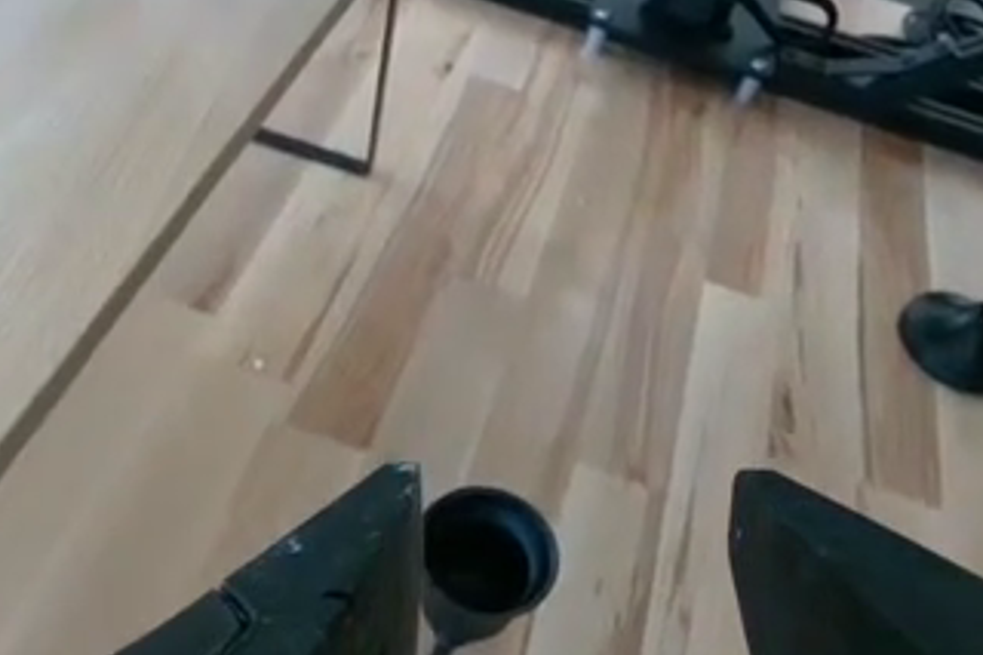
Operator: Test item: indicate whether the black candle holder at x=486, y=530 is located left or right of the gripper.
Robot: left
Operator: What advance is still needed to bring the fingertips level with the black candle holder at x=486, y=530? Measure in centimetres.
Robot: 10.6 centimetres
